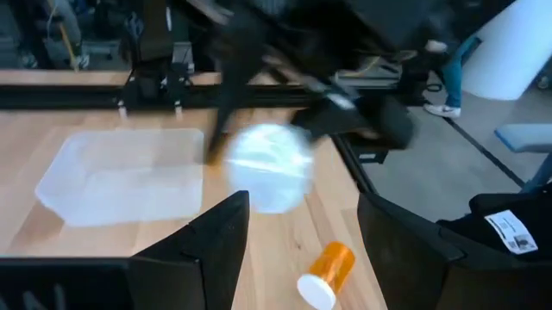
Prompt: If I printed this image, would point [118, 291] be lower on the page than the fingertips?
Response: Yes.

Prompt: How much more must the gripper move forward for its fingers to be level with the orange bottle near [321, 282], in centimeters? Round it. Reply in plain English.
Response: Along where the gripper points, the separation between its tips and the orange bottle near [321, 282] is 13 centimeters.

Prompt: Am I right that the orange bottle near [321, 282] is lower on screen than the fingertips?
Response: Yes.

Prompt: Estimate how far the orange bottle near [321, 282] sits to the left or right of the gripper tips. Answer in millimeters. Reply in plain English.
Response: The lateral offset of the orange bottle near [321, 282] from the gripper fingertips is 34 millimeters to the right.

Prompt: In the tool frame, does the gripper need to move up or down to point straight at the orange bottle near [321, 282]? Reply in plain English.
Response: In the end effector's frame, the vertical direction toward the orange bottle near [321, 282] is down.

